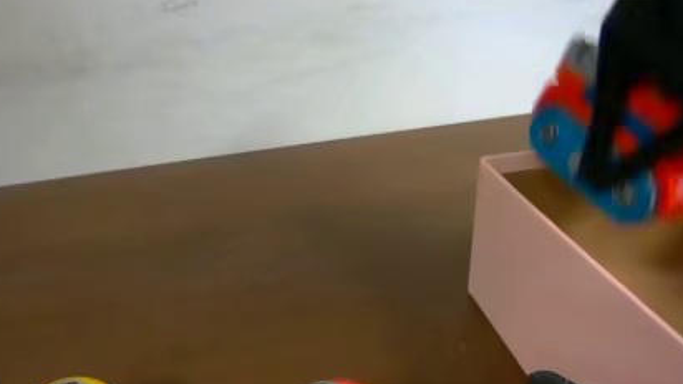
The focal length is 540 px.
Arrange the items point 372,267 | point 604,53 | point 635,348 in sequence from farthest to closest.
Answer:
point 372,267
point 604,53
point 635,348

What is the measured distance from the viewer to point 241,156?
0.61m

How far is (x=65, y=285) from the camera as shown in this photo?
40.9 centimetres

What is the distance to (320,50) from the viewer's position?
1.948ft

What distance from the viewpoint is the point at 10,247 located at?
46.3 cm

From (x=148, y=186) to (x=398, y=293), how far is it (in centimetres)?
31.2

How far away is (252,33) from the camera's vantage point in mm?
570

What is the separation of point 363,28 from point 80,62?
30.4 cm

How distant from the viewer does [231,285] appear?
1.321 ft

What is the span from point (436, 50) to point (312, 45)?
140 millimetres

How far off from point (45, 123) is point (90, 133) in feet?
0.16

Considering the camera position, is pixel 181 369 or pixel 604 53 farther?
pixel 181 369

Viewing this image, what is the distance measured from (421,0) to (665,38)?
1.274ft

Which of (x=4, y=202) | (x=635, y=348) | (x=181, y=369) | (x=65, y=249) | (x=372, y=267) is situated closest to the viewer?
(x=635, y=348)

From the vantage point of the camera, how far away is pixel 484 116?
0.67m

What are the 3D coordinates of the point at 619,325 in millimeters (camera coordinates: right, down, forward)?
(111, 54, 231)

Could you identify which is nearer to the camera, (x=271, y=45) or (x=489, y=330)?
(x=489, y=330)

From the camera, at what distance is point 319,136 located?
63.7 centimetres

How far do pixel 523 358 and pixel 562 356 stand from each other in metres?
0.05

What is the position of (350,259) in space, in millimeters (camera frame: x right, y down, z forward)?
(6, 53, 429)

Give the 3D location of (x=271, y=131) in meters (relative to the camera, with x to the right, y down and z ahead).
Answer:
(-0.083, -0.070, 0.621)

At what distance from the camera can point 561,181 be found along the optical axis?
0.35 meters

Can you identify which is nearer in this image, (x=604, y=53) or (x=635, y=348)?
(x=635, y=348)
